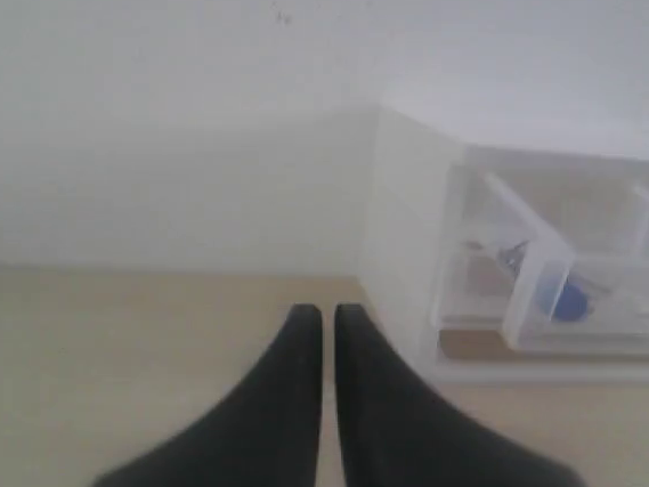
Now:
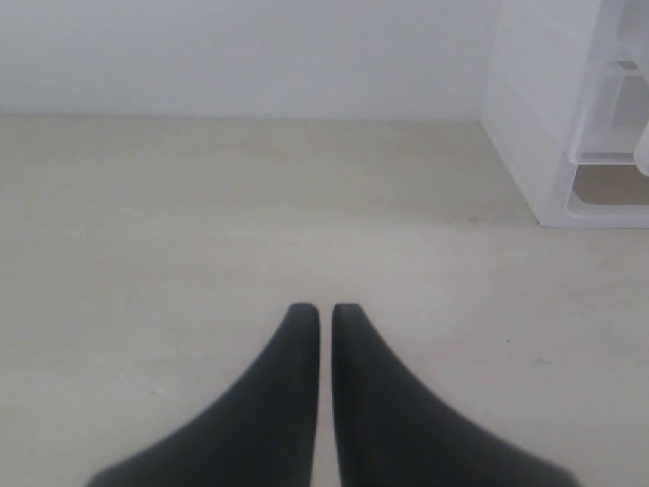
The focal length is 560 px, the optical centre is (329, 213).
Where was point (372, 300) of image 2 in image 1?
hidden
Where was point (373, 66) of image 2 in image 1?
[260, 224]
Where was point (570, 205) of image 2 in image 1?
[438, 363]
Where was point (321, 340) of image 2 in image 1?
on the gripper
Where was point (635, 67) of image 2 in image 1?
[480, 248]
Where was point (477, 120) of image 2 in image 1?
[354, 276]
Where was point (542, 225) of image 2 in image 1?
hidden
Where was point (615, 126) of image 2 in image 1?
[466, 295]
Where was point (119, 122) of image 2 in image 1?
out of view
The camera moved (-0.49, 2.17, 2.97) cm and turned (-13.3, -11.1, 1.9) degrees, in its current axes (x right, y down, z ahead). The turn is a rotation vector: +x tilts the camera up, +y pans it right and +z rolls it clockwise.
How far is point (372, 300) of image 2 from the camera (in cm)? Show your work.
Same point in image 1: hidden, so can't triangulate
Estimated depth ≈ 39.8 cm
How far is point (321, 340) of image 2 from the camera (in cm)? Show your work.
Same point in image 1: it moves with the camera, so can't triangulate
Estimated depth ≈ 9.8 cm
